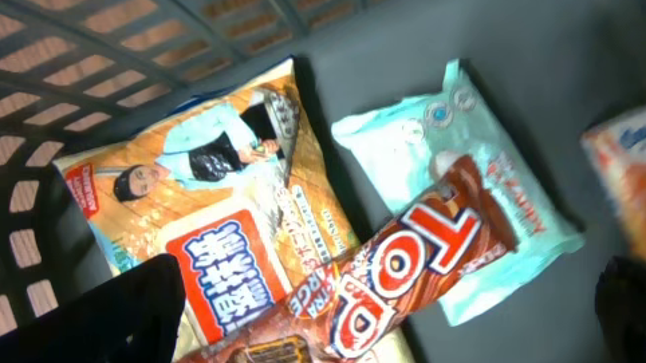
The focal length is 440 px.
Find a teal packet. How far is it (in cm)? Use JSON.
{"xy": [408, 138], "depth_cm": 22.4}
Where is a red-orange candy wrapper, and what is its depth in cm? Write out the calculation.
Position in the image: (450, 235)
Edges: (324, 266), (378, 339)
Apparent size = sqrt((378 - 324)^2 + (339 - 266)^2) = 91 px
Physical size ≈ 4.3 cm
Depth = focal length * physical size / apparent size = 440 * 4.3 / 91 = 20.8 cm
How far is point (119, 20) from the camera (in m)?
0.163
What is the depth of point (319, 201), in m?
0.223
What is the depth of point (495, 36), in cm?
24.9
